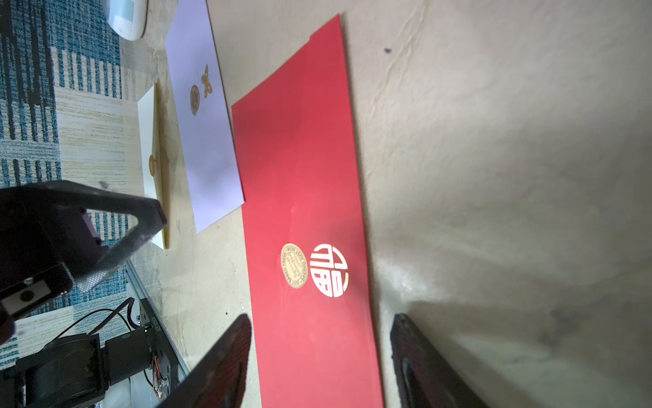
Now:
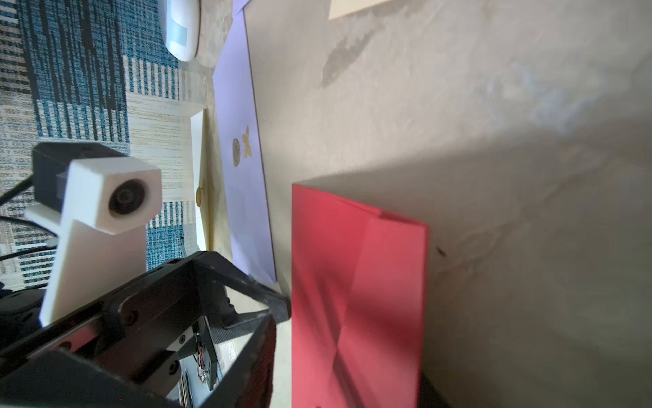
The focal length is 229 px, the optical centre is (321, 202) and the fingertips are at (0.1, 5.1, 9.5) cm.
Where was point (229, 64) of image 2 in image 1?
[183, 21]
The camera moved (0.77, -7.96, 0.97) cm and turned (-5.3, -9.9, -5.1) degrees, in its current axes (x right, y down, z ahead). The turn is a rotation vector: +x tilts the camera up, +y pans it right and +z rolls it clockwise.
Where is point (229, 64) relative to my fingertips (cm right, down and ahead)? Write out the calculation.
In image 1: (183, 21)
Lens distortion: small
With the camera's turn undone = (183, 21) rotated by (5.3, 9.9, 5.1) degrees = (241, -9)
Disparity in y = -9 - 64 = -73 px
Pixels from centre = -9 - 202 = -211 px
Depth = (focal length × move down - pixels from centre × move ahead) / disparity = (229 × (-7.96) - (-211) × 0.97) / (-73) = (-1822.84 - (-204.67)) / (-73) = -1618.17 / (-73) = 22.2 cm
Right of the camera ≈ -8.9 cm
Down from the camera ≈ -12.4 cm
From the fingertips = (right, down, depth) - fingertips = (-8.9, -12.4, 22.2) - (0.1, 5.1, 9.5) = (-9.0, -17.5, 12.7) cm
If I closed now, would that point be between the fingertips? no
